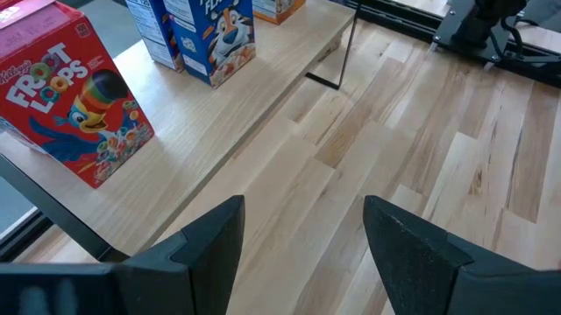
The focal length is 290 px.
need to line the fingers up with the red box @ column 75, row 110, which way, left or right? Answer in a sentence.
For alignment with the red box @ column 75, row 110, the direction of travel is left.
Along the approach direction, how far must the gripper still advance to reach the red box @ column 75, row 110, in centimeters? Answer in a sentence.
Along the tool axis, the red box @ column 75, row 110 sits beyond the tool tip by 9.8 centimeters.
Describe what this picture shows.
An open black gripper hovers over a wooden surface, with a raised wooden shelf holding small cereal boxes, including a red Froot Loops box, at the upper left.
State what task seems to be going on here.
A gripper appears to be handling or stocking small cereal boxes on a wooden shelf.
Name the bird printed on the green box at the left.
A toucan, but the box is red, not green.
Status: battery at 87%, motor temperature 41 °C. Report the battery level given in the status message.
87%
